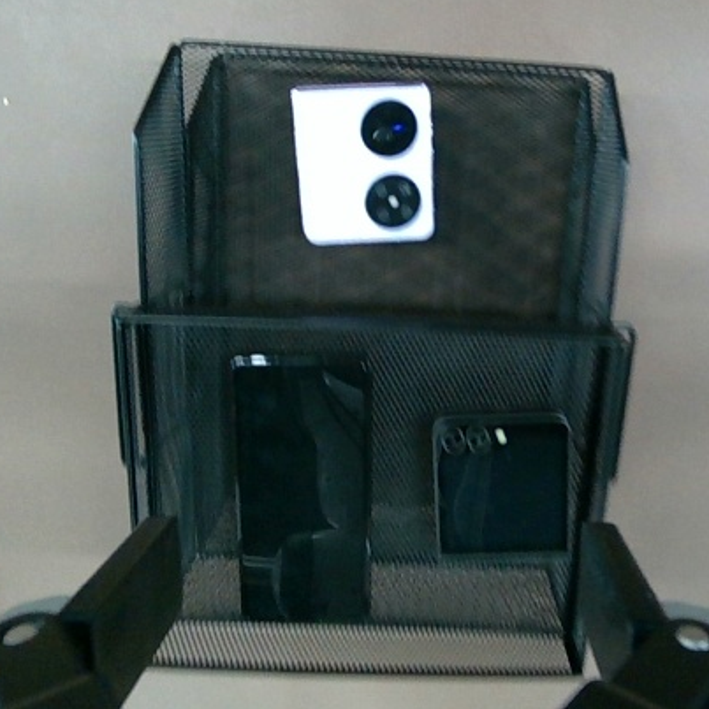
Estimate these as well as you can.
fingertip advance needed to reach the black flip phone at [299, 403] - 191 millimetres
the black flip phone at [299, 403] left/right of gripper - left
